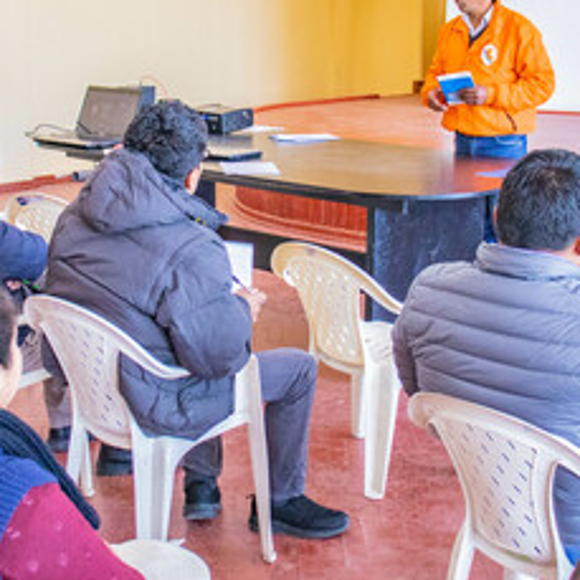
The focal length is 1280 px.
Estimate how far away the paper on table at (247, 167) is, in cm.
506.6
